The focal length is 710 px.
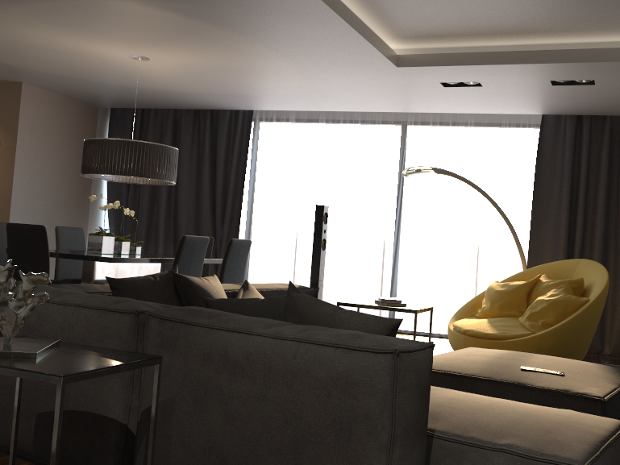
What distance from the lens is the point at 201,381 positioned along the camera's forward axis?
2.42 metres

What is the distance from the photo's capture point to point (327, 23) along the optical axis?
4.89 metres

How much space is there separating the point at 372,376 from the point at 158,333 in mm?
875

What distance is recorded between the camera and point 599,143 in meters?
7.29

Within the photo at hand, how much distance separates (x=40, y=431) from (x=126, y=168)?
3377 millimetres

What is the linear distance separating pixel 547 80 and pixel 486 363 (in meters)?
3.25

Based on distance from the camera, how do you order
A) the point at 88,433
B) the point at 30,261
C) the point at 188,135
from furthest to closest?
the point at 188,135
the point at 30,261
the point at 88,433

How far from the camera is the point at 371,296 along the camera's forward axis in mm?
8348

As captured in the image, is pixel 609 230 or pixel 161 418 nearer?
pixel 161 418

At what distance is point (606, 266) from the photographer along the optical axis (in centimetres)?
728

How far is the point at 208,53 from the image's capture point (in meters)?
5.98

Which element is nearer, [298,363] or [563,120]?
[298,363]

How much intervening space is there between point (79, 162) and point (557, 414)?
7.49 m

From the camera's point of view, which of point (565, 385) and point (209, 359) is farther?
point (565, 385)

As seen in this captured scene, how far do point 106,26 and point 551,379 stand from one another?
162 inches

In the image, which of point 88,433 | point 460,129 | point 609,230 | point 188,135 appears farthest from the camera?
point 188,135

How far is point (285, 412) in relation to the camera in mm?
2210

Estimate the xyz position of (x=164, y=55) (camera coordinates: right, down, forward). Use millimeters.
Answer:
(-1247, -1533, 6164)

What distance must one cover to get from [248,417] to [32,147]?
6678 mm

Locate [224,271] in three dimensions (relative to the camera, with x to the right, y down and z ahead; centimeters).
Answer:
(-72, 33, 610)

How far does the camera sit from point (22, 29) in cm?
573

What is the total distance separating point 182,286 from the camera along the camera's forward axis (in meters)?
3.78

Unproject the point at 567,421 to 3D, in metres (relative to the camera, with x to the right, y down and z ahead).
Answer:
(0.90, 0.66, 2.46)
